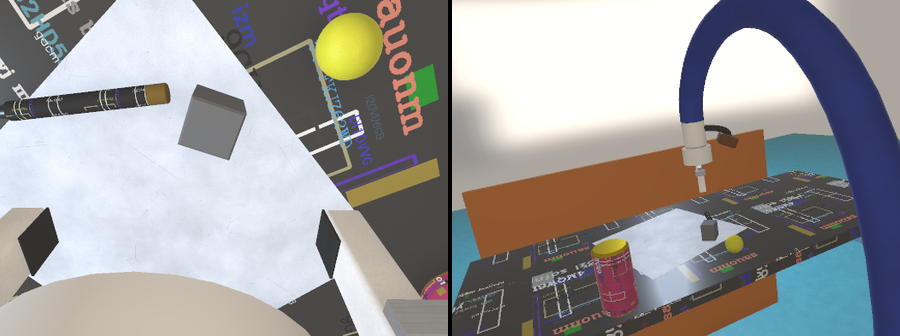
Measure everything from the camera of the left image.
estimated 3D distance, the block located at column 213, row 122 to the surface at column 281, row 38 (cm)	7.9
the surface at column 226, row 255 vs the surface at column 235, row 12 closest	surface at column 235, row 12
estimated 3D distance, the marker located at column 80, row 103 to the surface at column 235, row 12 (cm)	12.5
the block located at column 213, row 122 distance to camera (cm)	19.4
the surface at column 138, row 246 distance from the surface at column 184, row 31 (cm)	19.5
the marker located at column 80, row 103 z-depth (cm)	21.7
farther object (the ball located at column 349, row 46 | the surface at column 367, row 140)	surface at column 367, row 140
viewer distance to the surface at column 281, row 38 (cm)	21.3
